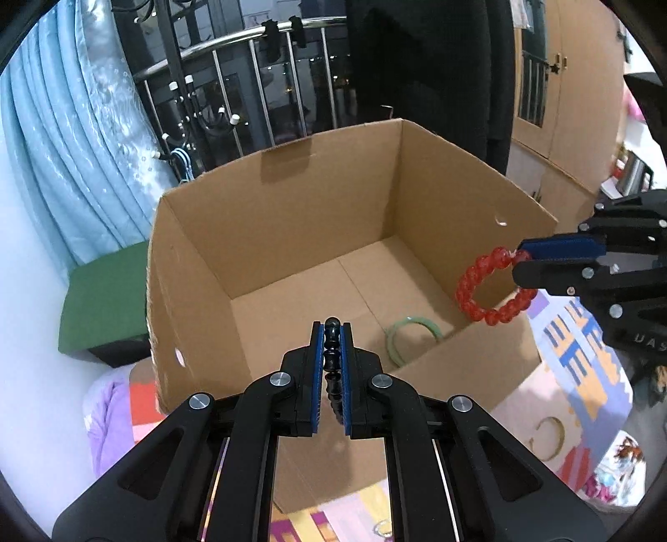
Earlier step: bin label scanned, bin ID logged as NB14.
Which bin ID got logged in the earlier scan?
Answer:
The logged bin ID was NB14.
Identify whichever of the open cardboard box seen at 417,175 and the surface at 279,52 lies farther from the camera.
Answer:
the surface at 279,52
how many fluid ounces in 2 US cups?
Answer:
2 US cups is 16 US fluid ounces.
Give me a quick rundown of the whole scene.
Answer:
A gripper is holding a dark beaded bracelet over a big cardboard box that has a pale green ring inside. Another black gripper on the right holds a red beaded bracelet. Around them are a light blue curtain, a dark green box, a metal railing and a wooden cabinet.
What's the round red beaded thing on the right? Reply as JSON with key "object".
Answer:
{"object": "bracelet"}
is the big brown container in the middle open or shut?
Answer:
Open at the top
